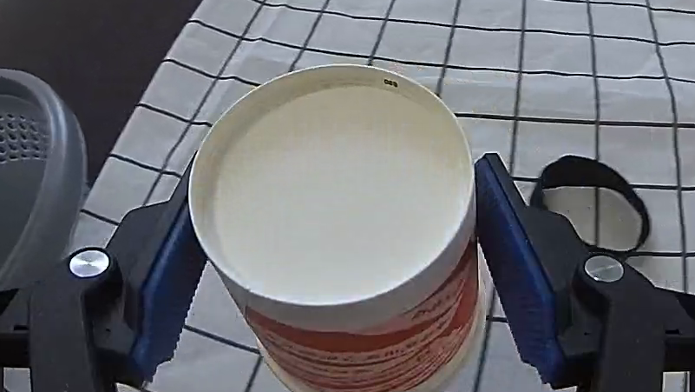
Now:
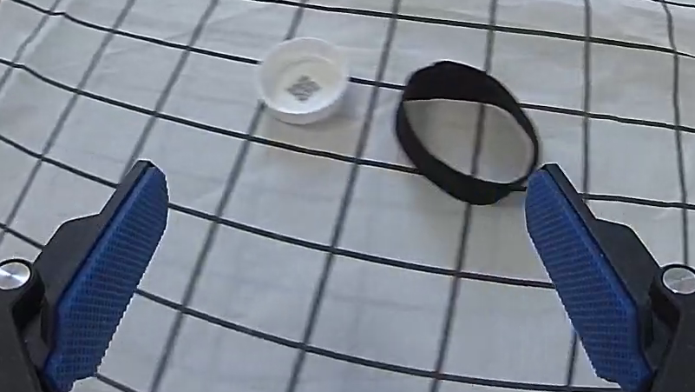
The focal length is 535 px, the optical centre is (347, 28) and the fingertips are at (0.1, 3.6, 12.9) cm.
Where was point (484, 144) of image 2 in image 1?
[602, 221]
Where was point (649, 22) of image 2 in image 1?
out of view
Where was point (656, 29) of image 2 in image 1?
out of view
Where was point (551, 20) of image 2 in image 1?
[644, 112]
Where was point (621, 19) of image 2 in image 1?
out of view
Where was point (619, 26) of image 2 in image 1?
out of view
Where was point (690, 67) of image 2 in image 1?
out of view
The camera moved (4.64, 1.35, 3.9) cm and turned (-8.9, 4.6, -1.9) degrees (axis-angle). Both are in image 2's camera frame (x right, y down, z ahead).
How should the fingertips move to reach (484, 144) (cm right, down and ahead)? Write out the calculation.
Same point in image 1: (602, 221)
Lens distortion: too large to triangulate
Depth by eye ≈ 20.9 cm
Right of the camera ≈ 5.6 cm
Down from the camera ≈ 4.7 cm
From the fingertips = (right, down, depth) - fingertips = (5.6, 4.7, 20.9) - (0.1, 3.6, 12.9) = (5.5, 1.1, 8.0) cm
If I closed now, would that point be between the fingertips? no
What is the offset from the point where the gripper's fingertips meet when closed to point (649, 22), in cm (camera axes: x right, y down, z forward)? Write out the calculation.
Same point in image 1: out of view, so can't triangulate
Depth by eye ≈ 23.5 cm
Right of the camera ≈ 15.0 cm
Down from the camera ≈ -0.3 cm
From the fingertips = (right, down, depth) - fingertips = (15.0, -0.3, 23.5) - (0.1, 3.6, 12.9) = (14.9, -3.9, 10.6) cm
If I closed now, would that point be between the fingertips? no
